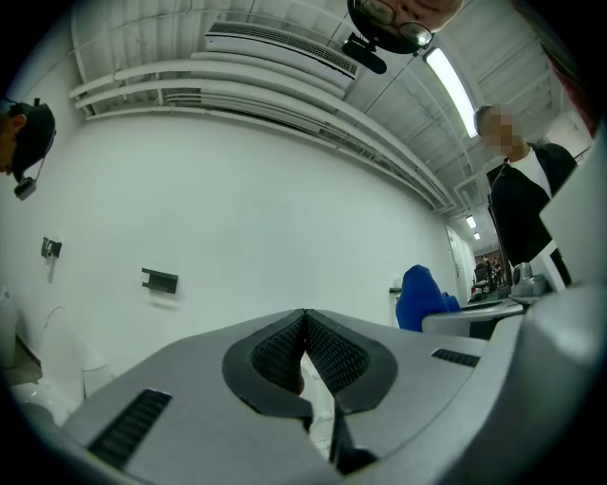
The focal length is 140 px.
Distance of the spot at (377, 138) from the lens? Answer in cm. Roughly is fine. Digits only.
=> 142
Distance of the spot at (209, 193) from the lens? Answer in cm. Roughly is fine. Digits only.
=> 85
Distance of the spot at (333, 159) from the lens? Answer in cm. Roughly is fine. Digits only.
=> 152
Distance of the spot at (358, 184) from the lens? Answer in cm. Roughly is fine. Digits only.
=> 155
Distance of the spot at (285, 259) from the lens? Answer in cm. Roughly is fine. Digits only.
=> 92
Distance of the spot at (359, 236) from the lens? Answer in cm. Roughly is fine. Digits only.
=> 126
